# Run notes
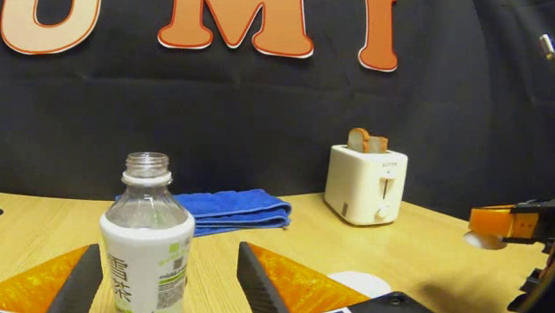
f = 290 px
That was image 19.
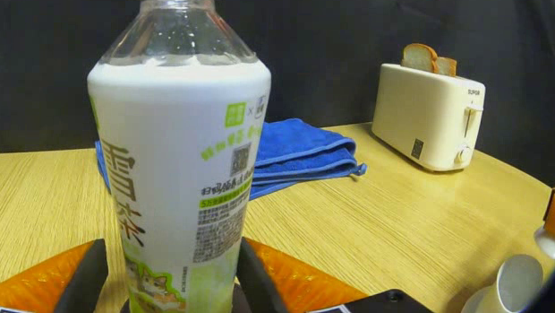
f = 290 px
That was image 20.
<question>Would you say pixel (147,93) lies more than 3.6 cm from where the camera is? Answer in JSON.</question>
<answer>{"result": true}</answer>
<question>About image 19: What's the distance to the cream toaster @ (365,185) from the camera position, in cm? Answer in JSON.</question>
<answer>{"result_cm": 56.6}</answer>
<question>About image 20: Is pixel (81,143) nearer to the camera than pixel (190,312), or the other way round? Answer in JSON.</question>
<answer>{"result": "pixel (190,312)"}</answer>
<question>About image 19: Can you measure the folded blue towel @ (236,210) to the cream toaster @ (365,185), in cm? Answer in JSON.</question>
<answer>{"result_cm": 26.9}</answer>
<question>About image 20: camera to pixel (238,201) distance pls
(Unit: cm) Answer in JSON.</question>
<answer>{"result_cm": 9.2}</answer>
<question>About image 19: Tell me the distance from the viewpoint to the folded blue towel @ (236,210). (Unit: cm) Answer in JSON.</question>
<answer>{"result_cm": 57.8}</answer>
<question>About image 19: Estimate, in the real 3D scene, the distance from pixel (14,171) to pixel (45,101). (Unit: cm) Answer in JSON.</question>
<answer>{"result_cm": 21.1}</answer>
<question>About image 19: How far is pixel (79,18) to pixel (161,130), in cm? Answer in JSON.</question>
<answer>{"result_cm": 35.1}</answer>
